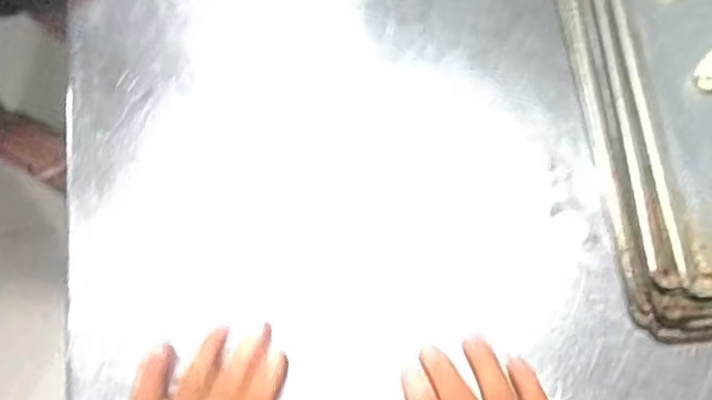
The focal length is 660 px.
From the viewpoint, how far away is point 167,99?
1.645 ft

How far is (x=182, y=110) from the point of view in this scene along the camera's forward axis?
1.641 feet

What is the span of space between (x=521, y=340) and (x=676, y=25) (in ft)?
0.811

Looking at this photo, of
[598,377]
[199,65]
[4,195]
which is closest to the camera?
[598,377]

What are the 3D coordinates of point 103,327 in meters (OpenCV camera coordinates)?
(-0.173, 0.087, 0.462)

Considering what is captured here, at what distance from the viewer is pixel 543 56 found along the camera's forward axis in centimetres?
49.9

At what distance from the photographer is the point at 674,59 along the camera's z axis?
0.441 m

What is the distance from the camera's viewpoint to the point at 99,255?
1.547ft

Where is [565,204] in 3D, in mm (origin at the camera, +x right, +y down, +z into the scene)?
(153, 3, 473)

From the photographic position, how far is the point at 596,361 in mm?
448

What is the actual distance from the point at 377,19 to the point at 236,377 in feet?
0.944

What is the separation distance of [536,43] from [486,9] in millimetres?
49

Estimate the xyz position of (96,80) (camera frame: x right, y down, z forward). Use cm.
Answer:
(-19.6, -9.1, 50.1)

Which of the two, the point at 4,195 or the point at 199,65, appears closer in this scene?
the point at 199,65

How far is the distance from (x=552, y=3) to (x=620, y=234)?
0.191m

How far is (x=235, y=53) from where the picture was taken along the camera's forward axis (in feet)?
1.682

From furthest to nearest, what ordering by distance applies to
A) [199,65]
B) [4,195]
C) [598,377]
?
[4,195], [199,65], [598,377]

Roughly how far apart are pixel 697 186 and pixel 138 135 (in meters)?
0.393

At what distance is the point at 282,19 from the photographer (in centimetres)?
51.8

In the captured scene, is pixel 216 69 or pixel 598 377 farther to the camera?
pixel 216 69

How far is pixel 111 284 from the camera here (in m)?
0.468

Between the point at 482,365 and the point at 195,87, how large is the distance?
0.962 ft
